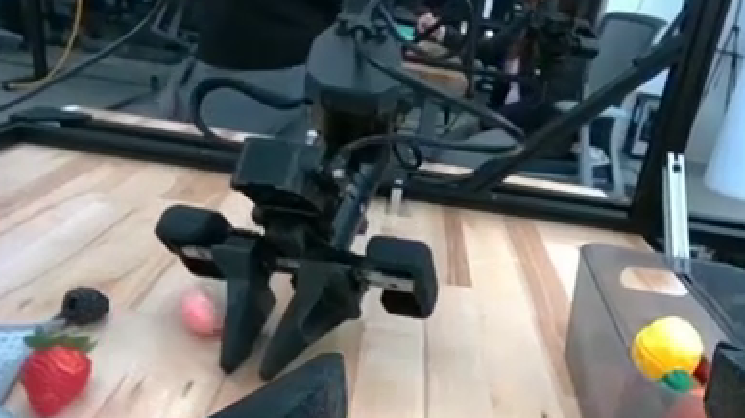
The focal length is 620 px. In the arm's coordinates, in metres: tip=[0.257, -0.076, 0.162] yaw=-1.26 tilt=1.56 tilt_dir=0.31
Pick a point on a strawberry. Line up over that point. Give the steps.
Strawberry: pixel (56, 371)
Where the gripper would land: below the image
Offset right in the image ≈ -0.200 m
Offset up in the image ≈ 0.190 m
Image right, in the arm's axes = (cos(yaw), sin(yaw)) = (cos(-1.26), sin(-1.26)) = (0.306, -0.952)
Image up, in the arm's axes = (-sin(yaw), cos(yaw)) = (0.952, 0.306)
Move = offset right × image right + offset up × image up = -0.200 × (0.306, -0.952) + 0.190 × (0.952, 0.306) = (0.120, 0.249) m
Goal = tip + move = (0.257, -0.076) + (0.120, 0.249) = (0.377, 0.173) m
Length of the move = √(0.120² + 0.249²) = 0.276 m
Lined up to begin with (within 0.02 m)? 0.276 ≥ 0.02, so no
